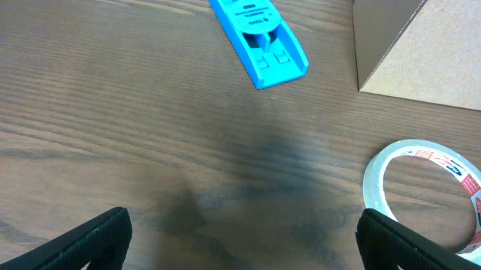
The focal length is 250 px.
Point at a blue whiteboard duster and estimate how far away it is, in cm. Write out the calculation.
Position in the image: (267, 48)
Edge pixels: (235, 49), (285, 22)
Apparent span = √((285 - 235)² + (49 - 22)²) = 57 px
Actual span ≈ 5.4 cm
Depth = focal length × actual span / apparent span = 250 × 5.4 / 57 = 23.7 cm
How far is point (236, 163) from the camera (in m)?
0.190
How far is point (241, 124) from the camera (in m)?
0.207
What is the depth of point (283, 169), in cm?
19.0
